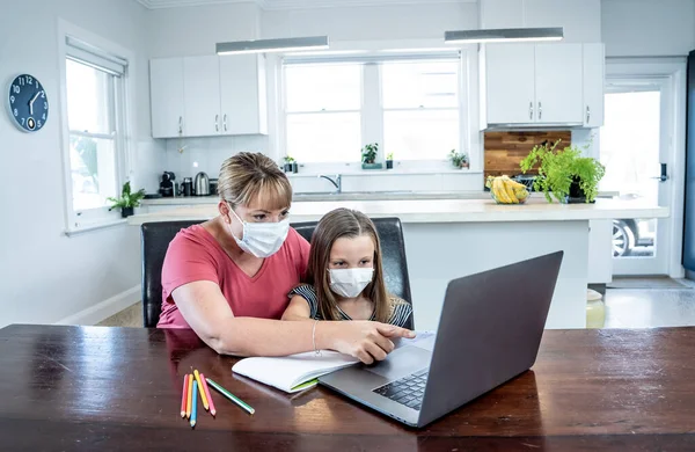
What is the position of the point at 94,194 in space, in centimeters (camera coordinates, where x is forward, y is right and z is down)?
(461, -196, -25)

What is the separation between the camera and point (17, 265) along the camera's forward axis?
11.6 ft

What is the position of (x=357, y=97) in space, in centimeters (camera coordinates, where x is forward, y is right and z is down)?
(558, 9, -120)

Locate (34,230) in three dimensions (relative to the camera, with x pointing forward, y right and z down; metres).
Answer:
(3.70, -1.95, 0.03)

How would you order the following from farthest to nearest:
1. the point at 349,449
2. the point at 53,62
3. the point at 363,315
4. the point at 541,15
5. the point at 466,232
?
the point at 541,15 > the point at 53,62 > the point at 466,232 > the point at 363,315 > the point at 349,449

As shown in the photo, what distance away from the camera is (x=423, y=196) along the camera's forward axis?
492 centimetres

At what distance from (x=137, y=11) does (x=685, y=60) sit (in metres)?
4.89

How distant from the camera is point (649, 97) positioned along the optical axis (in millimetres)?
5508

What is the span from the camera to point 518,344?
998mm

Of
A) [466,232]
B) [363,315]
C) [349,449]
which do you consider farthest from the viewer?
[466,232]

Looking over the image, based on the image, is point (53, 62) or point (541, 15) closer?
point (53, 62)

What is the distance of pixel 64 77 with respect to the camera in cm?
401

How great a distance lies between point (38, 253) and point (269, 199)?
2.92 metres

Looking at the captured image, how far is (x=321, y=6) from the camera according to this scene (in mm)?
5332

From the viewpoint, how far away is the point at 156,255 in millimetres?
1652

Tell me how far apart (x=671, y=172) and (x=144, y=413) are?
5648 millimetres

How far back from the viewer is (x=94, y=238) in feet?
14.4

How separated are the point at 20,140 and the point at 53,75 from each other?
59 cm

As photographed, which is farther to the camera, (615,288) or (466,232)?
(615,288)

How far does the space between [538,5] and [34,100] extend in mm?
3877

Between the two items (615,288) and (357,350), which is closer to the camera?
(357,350)

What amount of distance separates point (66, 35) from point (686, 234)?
17.6ft

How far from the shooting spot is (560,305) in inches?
114
